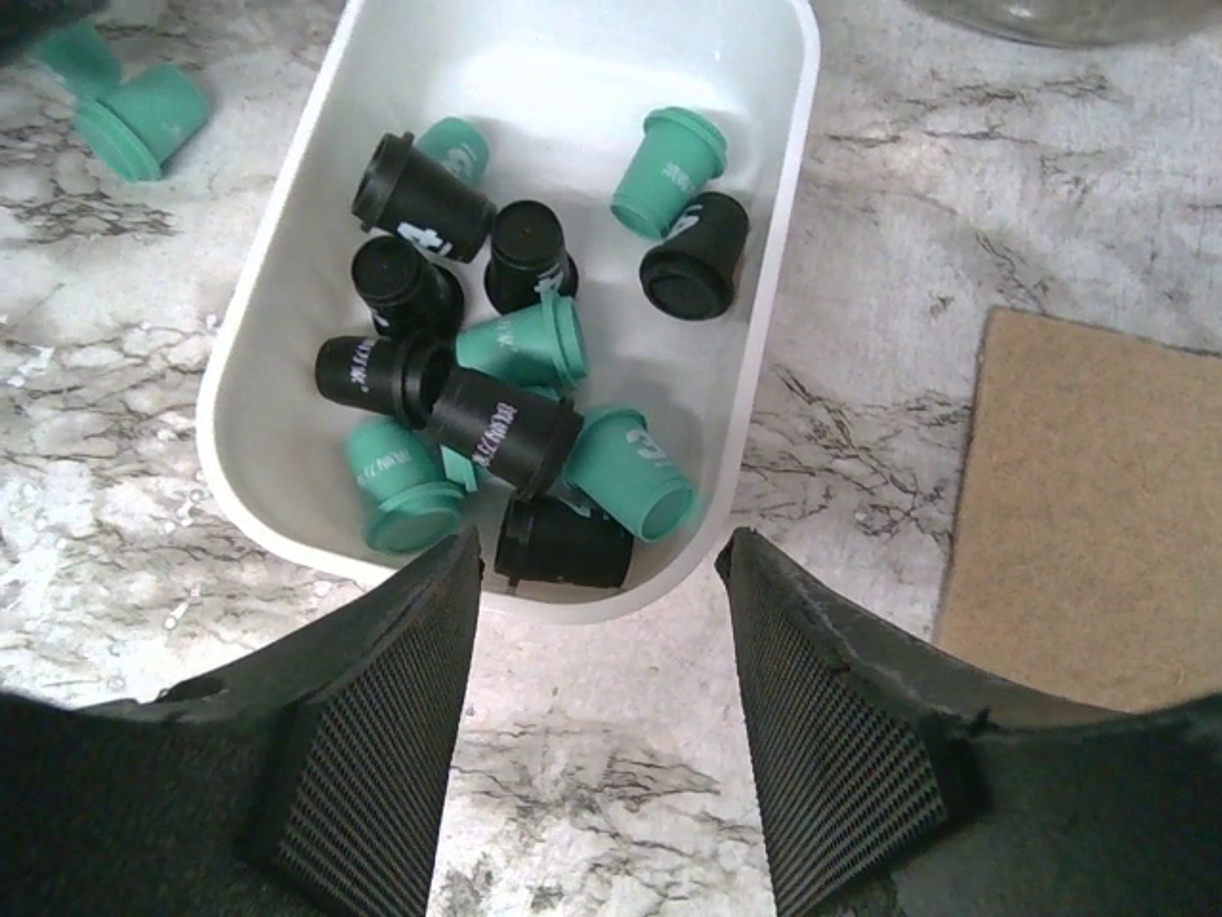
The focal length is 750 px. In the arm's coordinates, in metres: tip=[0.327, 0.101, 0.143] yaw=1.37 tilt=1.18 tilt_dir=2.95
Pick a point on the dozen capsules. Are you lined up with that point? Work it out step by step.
Dozen capsules: at (501, 425)
Spot straight below the gripper: (601, 594)
Offset right in the picture ≈ -0.031 m
Offset up in the picture ≈ 0.051 m
Picture right, in the arm's axes = (cos(yaw), sin(yaw)) = (cos(1.37), sin(1.37)) = (0.199, 0.980)
Picture up, in the arm's axes = (-sin(yaw), cos(yaw)) = (-0.980, 0.199)
Move = offset right × picture right + offset up × picture up = -0.031 × (0.199, 0.980) + 0.051 × (-0.980, 0.199) = (-0.056, -0.020) m
Target = tip + move = (0.327, 0.101) + (-0.056, -0.020) = (0.271, 0.081) m
Length of the move = √((-0.056)² + (-0.020)²) = 0.059 m
Lined up (within 0.02 m)? 0.059 ≥ 0.02, so no
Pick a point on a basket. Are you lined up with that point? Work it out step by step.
Basket: at (573, 86)
Spot straight below the gripper: (601, 594)
Offset right in the picture ≈ -0.016 m
Offset up in the picture ≈ 0.222 m
Picture right, in the arm's axes = (cos(yaw), sin(yaw)) = (cos(1.37), sin(1.37)) = (0.199, 0.980)
Picture up, in the arm's axes = (-sin(yaw), cos(yaw)) = (-0.980, 0.199)
Move = offset right × picture right + offset up × picture up = -0.016 × (0.199, 0.980) + 0.222 × (-0.980, 0.199) = (-0.221, 0.028) m
Target = tip + move = (0.327, 0.101) + (-0.221, 0.028) = (0.106, 0.129) m
Length of the move = √((-0.221)² + 0.028²) = 0.223 m
Lined up (within 0.02 m)? 0.223 ≥ 0.02, so no
